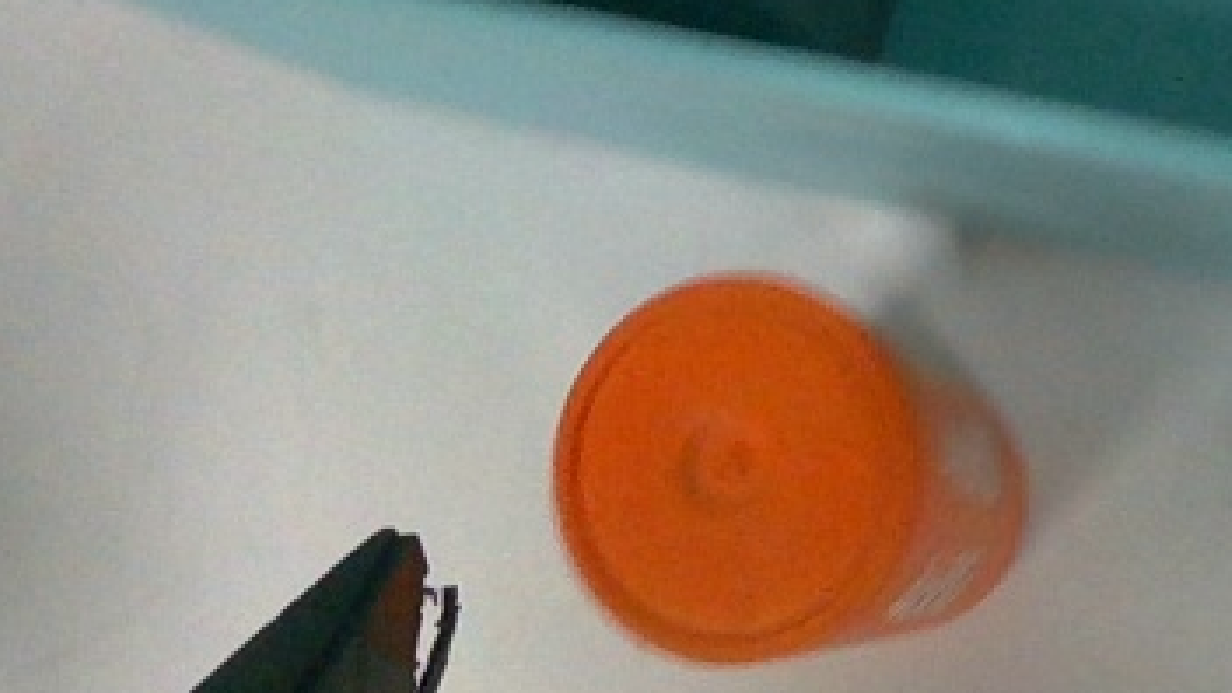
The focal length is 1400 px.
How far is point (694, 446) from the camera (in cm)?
16.9
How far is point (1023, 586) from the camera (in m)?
0.233
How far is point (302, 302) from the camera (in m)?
0.284
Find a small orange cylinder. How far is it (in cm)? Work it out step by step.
Pixel: (775, 491)
Edges: (791, 285), (791, 652)
Size in the image = 652 − 285 = 367 px
Actual size ≈ 4.4 cm
Depth = focal length × actual size / size in the image = 1400 × 4.4 / 367 = 16.8 cm
